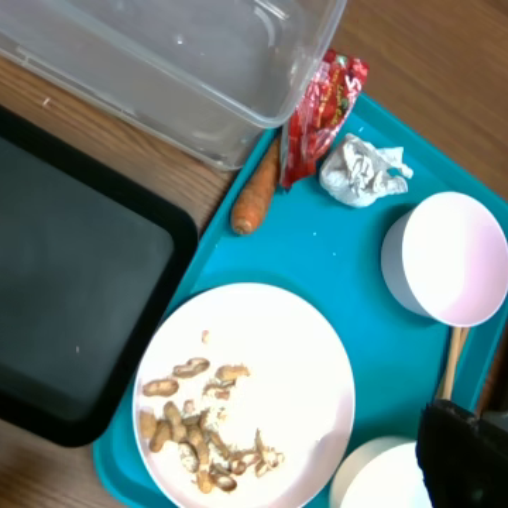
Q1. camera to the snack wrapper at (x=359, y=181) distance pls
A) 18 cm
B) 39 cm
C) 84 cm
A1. B) 39 cm

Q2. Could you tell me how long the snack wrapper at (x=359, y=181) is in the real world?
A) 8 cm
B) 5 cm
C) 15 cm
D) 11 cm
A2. A) 8 cm

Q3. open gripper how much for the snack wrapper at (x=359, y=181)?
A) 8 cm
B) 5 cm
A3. B) 5 cm

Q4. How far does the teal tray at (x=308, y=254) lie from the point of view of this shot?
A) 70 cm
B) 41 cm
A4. B) 41 cm

